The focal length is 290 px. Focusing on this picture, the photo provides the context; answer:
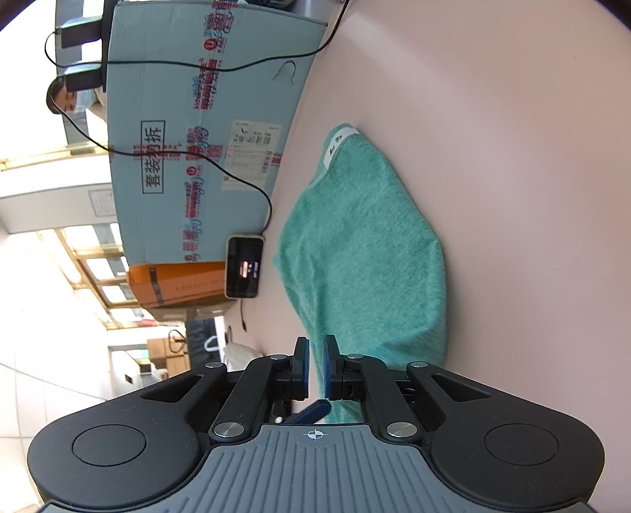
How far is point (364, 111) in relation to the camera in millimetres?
249

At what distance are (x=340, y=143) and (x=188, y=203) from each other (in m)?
0.304

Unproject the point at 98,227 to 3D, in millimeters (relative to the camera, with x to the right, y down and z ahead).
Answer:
(-2343, -468, 2514)

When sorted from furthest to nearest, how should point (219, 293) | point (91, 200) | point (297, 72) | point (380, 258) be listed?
1. point (91, 200)
2. point (219, 293)
3. point (297, 72)
4. point (380, 258)

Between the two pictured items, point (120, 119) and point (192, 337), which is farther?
point (192, 337)

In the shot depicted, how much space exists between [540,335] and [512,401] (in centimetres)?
9.4

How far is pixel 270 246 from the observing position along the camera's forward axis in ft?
1.712

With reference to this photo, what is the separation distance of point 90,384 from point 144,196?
4.312 m

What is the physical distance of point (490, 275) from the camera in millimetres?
154

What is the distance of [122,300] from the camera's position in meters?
3.866

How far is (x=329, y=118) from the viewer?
12.00 inches

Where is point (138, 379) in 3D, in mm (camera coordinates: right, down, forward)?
(-3332, 2026, 4535)

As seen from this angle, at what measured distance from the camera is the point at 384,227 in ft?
0.741

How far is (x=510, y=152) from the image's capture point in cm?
13.1

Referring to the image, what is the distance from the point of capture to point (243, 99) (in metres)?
0.342

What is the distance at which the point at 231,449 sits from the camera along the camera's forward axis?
5.1cm

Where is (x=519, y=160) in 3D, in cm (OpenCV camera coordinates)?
(11.3, -6.1, 12.7)

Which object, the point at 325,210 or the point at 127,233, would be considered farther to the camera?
the point at 127,233

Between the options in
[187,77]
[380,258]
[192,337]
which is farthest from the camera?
[192,337]

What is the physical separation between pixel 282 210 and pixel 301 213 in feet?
0.439

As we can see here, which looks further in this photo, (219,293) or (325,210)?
(219,293)

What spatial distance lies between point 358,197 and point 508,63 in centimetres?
17.0

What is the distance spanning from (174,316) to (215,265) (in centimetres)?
42.9
